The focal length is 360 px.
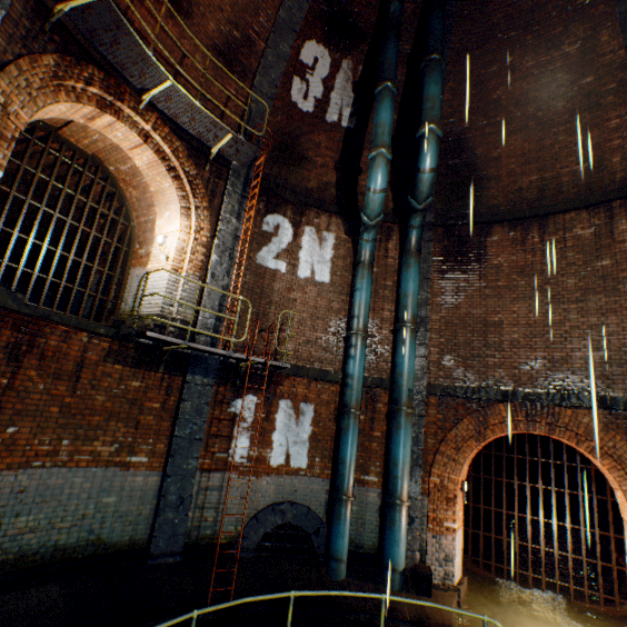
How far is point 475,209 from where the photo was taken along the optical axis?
10.7 metres

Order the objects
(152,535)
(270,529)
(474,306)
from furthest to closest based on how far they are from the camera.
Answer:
(474,306), (270,529), (152,535)

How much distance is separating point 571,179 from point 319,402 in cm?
887

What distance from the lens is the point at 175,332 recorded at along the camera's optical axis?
7.73m

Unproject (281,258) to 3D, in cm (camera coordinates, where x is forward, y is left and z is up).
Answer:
(994, 89, 152)

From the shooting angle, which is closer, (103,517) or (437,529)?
(103,517)

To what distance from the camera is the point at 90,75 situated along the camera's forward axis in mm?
6699

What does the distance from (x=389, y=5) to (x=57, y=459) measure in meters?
13.2

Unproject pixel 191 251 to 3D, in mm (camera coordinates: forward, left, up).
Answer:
(8370, 2878, 1442)

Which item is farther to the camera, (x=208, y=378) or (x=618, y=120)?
(x=618, y=120)

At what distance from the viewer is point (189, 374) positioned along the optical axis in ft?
25.7

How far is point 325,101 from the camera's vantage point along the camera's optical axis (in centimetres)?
1097

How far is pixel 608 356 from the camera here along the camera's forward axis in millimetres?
8056

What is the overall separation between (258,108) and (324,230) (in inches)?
147

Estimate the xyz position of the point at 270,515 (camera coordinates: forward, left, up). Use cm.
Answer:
(813, 101, -472)

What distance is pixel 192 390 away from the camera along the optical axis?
25.7ft

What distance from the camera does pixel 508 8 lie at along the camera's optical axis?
10.1 metres

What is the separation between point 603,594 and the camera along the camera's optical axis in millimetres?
8873

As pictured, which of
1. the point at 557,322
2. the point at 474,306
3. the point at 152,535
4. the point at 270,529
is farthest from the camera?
the point at 474,306

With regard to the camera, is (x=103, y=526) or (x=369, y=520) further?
(x=369, y=520)

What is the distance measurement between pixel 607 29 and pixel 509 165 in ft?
11.3

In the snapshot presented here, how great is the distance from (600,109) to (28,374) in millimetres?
14036

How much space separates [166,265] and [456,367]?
7.75m
